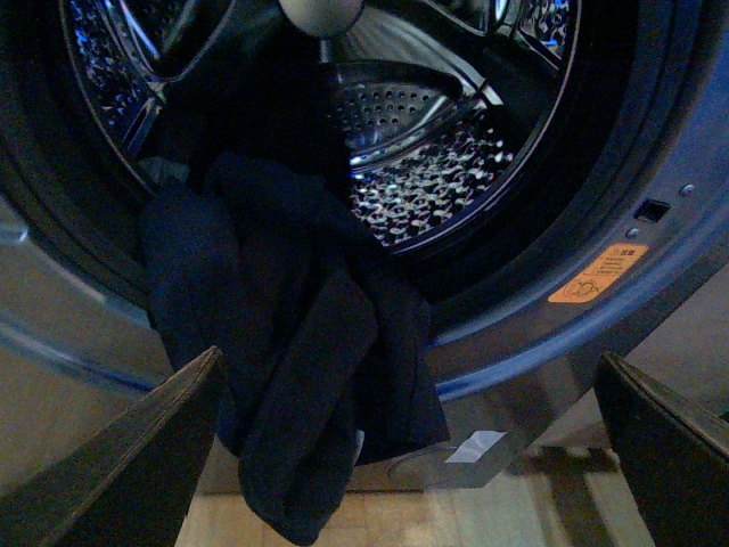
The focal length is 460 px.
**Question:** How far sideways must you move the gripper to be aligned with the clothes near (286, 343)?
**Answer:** Left: 0.06 meters.

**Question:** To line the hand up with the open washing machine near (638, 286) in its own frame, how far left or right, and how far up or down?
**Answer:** Right: 0.19 meters and down: 0.10 meters.

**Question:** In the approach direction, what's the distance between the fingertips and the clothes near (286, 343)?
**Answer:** 0.15 meters.

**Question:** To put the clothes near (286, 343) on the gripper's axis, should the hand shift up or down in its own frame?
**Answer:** Down.

